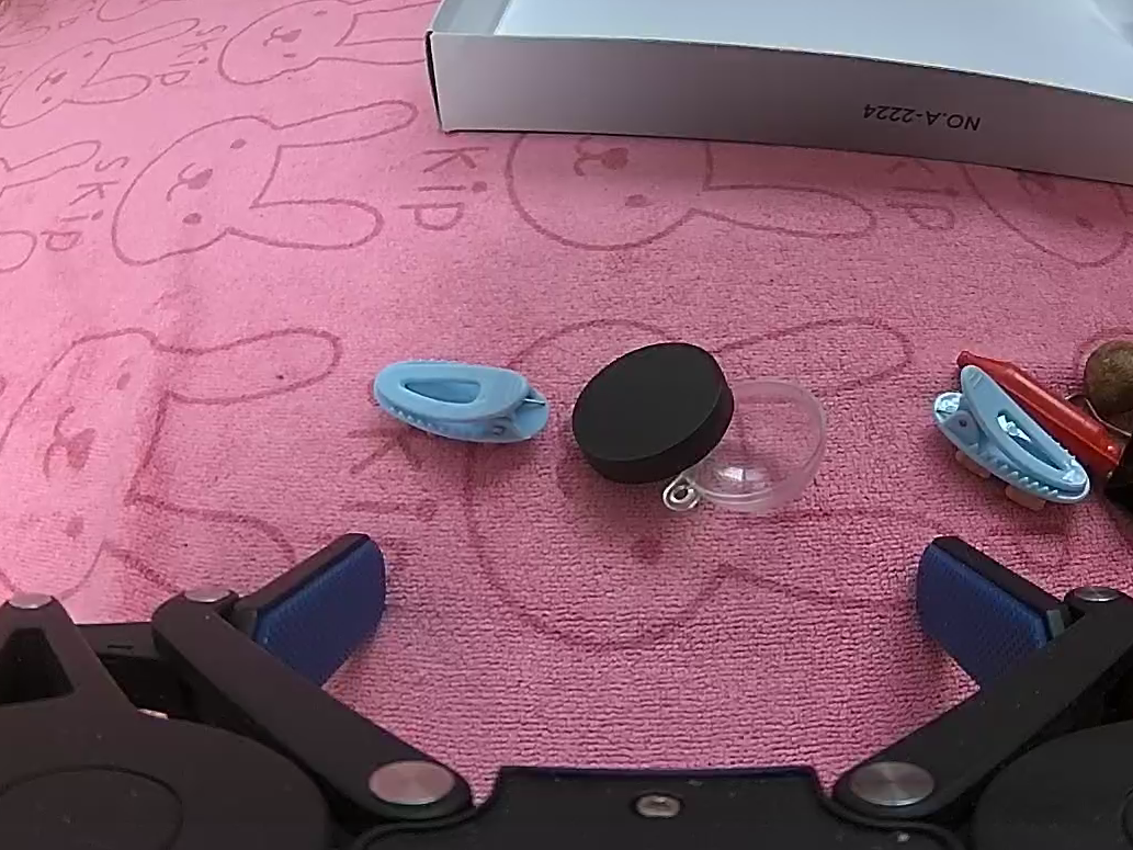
If the light blue clip at pixel (x=438, y=396) is tapped gently on its left side as the camera sees it, so it shifts a bit, are the black cap at pixel (x=657, y=411) and the light blue clip at pixel (x=438, y=396) closer together or further apart afterwards?
Closer together.
Is the list [the light blue clip at pixel (x=438, y=396), the black cap at pixel (x=657, y=411)] already sorted by image x from smallest to largest, with x growing rightward?
Yes.
